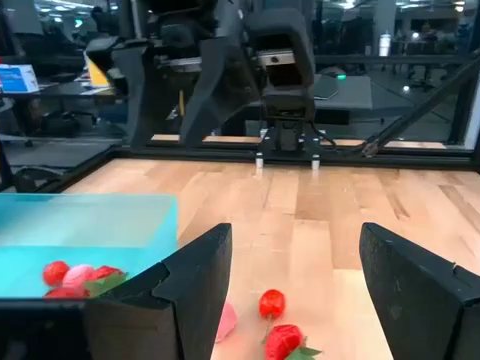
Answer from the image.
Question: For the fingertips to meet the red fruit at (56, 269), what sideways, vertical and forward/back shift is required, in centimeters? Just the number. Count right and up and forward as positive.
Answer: (-22.4, -13.6, 17.5)

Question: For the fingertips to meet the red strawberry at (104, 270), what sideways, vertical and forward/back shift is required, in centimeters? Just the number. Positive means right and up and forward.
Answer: (-16.5, -12.5, 15.9)

